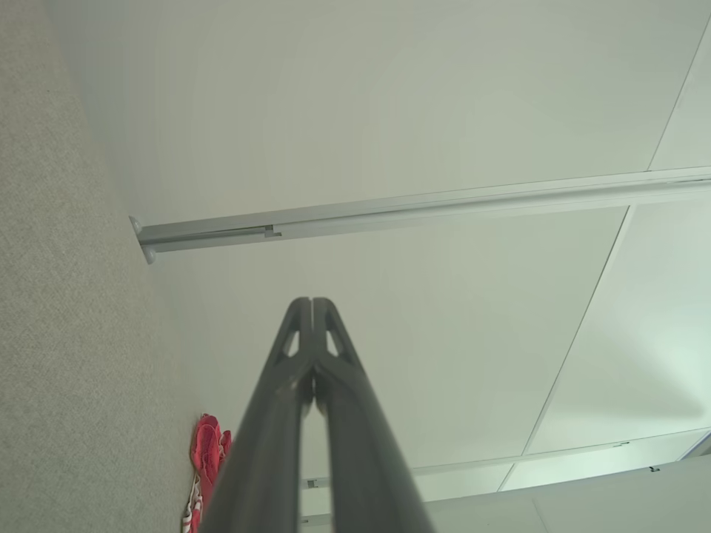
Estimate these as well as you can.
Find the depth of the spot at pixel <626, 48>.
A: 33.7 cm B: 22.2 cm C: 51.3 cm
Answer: C
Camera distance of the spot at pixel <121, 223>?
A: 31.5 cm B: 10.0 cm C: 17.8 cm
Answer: A
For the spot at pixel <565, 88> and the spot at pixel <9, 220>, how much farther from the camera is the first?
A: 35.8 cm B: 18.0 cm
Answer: A
